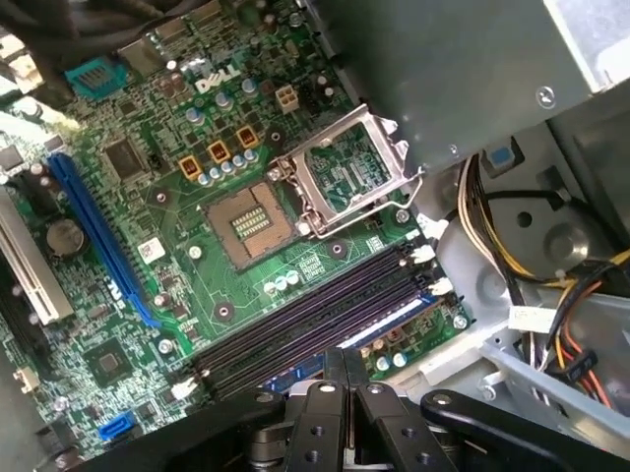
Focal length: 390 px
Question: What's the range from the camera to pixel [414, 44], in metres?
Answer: Its depth is about 0.15 metres.

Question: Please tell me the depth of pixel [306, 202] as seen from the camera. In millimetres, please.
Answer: Approximately 221 millimetres.

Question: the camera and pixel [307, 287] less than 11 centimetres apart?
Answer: No.

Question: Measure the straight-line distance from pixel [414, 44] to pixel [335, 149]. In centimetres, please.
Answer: Roughly 9 centimetres.

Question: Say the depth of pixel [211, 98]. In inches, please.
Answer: Roughly 9 inches.

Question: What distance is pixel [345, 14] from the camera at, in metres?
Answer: It's 0.20 metres away.

